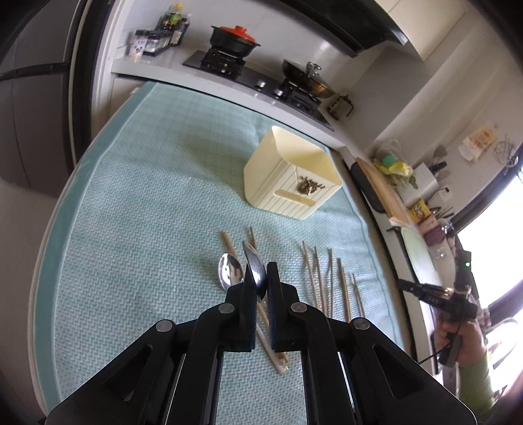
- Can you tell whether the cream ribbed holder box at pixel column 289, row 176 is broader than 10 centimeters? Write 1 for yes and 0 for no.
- 1
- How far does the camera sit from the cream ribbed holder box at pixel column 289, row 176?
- 0.341 meters
